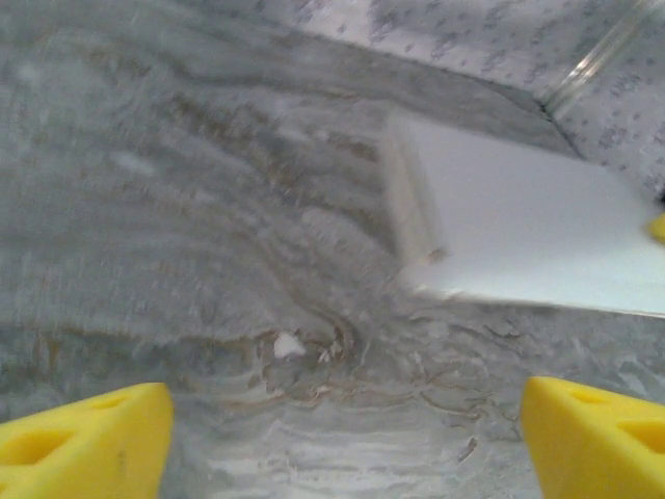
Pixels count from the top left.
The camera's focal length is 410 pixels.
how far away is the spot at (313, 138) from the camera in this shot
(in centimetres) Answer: 41.5 cm
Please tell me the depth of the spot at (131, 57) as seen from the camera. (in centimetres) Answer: 37.1 cm
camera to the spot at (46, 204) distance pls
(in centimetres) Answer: 26.2 cm
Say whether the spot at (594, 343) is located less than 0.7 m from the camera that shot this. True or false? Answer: true
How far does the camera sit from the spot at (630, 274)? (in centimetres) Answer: 23.7 cm
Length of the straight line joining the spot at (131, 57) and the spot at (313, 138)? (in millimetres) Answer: 182 mm
